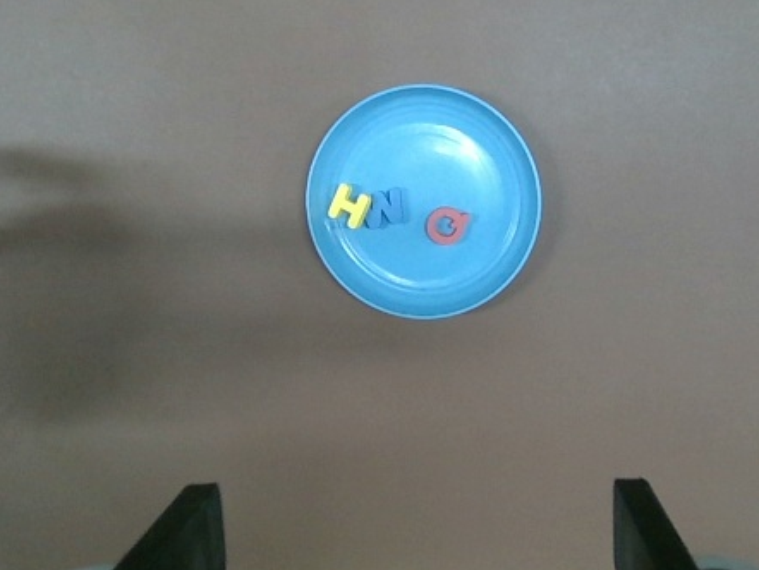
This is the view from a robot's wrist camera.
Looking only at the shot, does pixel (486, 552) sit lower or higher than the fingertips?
lower
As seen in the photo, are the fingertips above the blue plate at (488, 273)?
no
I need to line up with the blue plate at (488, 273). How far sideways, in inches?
right: 1.4 inches
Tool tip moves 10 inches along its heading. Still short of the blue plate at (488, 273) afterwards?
yes
